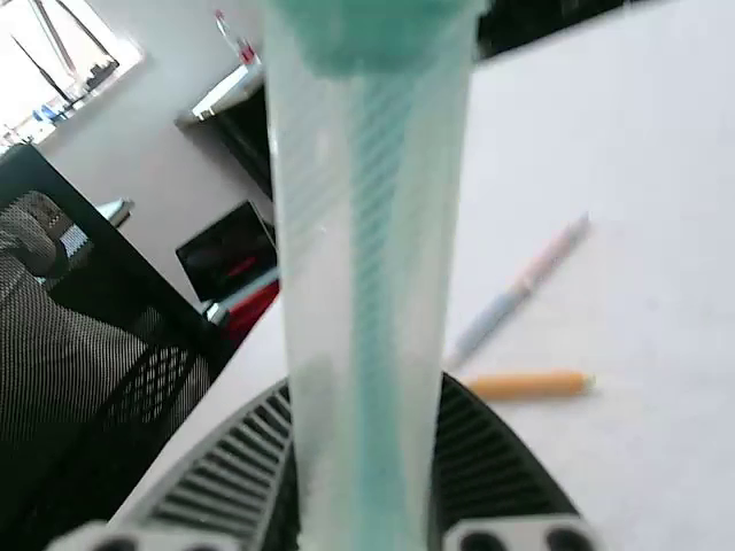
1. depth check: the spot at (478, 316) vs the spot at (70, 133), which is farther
the spot at (70, 133)
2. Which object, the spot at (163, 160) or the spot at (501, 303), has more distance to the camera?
the spot at (163, 160)
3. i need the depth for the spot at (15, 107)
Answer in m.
2.05 m
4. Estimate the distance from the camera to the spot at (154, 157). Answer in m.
2.27 m
